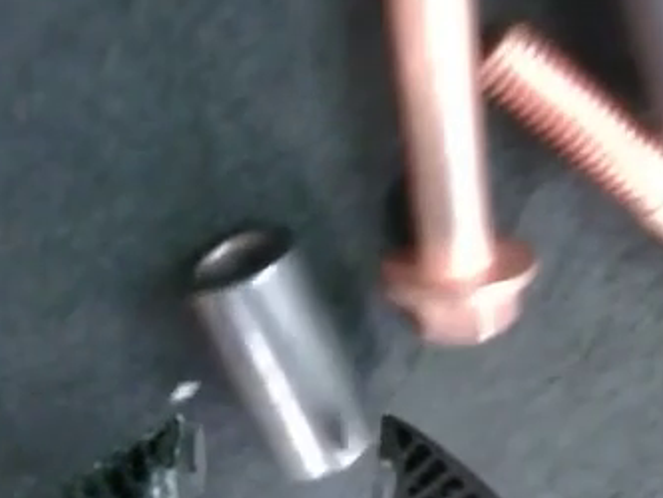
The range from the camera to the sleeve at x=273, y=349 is one hundred twenty-nine millimetres.
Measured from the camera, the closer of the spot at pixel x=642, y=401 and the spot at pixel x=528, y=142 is the spot at pixel x=528, y=142.
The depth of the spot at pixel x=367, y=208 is one hundred thirty-two millimetres.
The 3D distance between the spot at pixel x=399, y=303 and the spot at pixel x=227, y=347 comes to twenty-six millimetres.
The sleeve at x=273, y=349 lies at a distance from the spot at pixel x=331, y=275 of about fifteen millimetres.
